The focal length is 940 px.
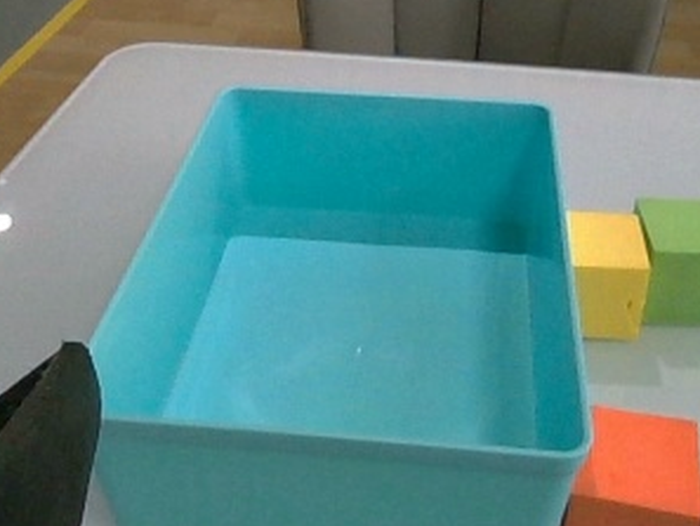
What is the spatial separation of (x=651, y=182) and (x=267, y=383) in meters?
0.385

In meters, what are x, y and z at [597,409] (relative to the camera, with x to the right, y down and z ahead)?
(0.126, 0.073, 0.480)

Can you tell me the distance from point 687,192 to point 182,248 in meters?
0.420

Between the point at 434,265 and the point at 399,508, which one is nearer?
the point at 399,508

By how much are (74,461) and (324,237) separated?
61.3 centimetres

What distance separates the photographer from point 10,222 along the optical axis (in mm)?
738

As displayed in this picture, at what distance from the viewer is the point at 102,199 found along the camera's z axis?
2.496ft

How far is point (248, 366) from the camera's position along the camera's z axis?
0.595 meters

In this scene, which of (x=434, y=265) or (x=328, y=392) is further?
(x=434, y=265)

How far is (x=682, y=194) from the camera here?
75.7 cm

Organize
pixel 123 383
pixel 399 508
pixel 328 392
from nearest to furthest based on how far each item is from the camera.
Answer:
pixel 399 508 → pixel 123 383 → pixel 328 392

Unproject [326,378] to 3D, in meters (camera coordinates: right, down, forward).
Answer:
(-0.014, 0.070, 0.587)

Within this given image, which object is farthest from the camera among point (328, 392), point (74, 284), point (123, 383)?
point (74, 284)

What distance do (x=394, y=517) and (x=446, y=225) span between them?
312mm

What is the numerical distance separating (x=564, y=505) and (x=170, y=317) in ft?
0.846

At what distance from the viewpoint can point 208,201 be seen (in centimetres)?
64.0

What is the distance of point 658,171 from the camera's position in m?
0.795

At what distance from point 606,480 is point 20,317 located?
15.77 inches

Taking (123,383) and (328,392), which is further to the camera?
(328,392)

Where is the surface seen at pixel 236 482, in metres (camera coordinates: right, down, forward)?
(-0.052, 0.100, 0.444)

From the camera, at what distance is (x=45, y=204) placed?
76.0 centimetres

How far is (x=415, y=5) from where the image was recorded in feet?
3.358

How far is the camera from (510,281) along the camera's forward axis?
2.166 feet
